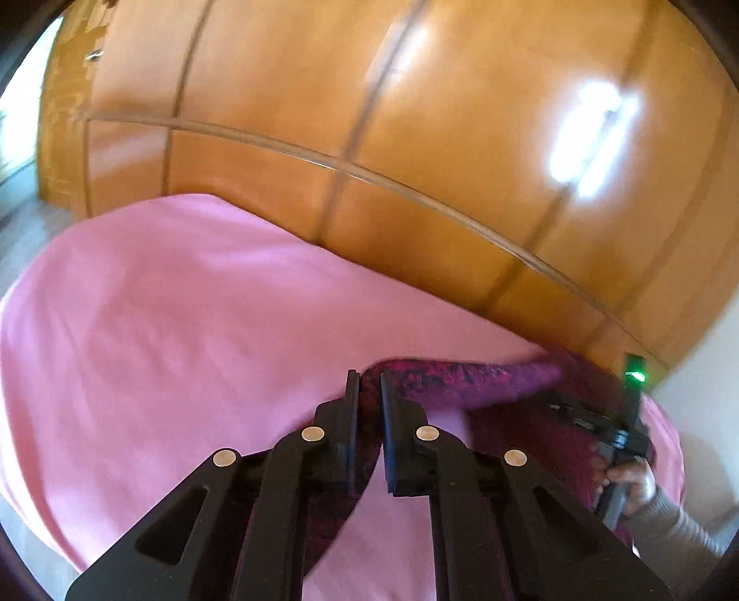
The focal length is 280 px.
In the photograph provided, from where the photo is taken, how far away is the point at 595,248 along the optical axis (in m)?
0.443

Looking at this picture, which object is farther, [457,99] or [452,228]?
[452,228]

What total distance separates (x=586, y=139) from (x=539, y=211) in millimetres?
172

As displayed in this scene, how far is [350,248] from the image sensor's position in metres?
0.503

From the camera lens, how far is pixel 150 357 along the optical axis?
0.224 m

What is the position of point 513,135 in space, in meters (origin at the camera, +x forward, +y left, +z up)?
(0.350, -0.227, 0.268)

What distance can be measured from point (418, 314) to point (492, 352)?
149 millimetres

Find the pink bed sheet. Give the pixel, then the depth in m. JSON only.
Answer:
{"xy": [185, 324], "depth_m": 0.269}

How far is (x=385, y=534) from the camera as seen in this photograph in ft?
0.639

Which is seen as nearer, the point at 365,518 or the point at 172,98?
the point at 365,518

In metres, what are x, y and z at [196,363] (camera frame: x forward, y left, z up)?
(0.246, 0.175, -0.058)

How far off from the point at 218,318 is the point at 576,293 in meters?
0.675

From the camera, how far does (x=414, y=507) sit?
0.222m

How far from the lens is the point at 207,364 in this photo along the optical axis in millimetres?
251

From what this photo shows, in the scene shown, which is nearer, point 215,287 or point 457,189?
point 215,287

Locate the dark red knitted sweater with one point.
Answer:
[467, 384]

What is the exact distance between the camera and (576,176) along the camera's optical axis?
1.200ft

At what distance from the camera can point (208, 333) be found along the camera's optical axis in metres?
0.275

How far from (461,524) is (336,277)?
40.4 centimetres
